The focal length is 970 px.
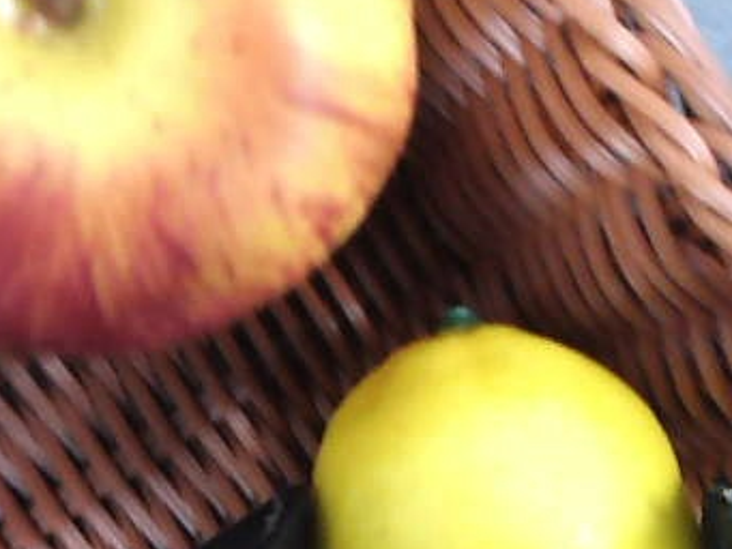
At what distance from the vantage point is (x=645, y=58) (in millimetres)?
115

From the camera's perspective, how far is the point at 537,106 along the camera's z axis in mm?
130

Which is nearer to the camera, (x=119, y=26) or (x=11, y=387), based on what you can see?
(x=119, y=26)

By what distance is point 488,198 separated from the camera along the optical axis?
0.149 metres

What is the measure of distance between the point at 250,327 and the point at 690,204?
81 millimetres

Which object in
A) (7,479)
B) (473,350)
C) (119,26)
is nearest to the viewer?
(119,26)

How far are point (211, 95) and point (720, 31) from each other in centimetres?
11.3

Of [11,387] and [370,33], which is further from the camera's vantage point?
[11,387]

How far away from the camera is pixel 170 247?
0.105 metres

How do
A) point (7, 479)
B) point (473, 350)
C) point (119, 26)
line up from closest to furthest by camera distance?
1. point (119, 26)
2. point (473, 350)
3. point (7, 479)

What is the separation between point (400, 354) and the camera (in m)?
0.132

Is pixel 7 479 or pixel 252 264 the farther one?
pixel 7 479

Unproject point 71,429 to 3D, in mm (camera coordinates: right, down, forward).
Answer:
(-48, 26, 169)

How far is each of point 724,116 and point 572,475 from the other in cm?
4.7

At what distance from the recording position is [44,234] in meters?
0.103

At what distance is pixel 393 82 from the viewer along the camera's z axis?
0.112 meters

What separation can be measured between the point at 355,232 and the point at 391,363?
0.041 metres

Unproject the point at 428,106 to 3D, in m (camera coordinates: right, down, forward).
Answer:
(0.009, -0.025, 0.148)

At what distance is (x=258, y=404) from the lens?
0.554 feet

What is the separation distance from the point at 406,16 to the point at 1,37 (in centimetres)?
4.2

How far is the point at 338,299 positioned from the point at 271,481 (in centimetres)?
3.3

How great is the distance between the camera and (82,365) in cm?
16.9

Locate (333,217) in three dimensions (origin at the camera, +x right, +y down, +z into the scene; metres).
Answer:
(-0.004, -0.006, 0.113)
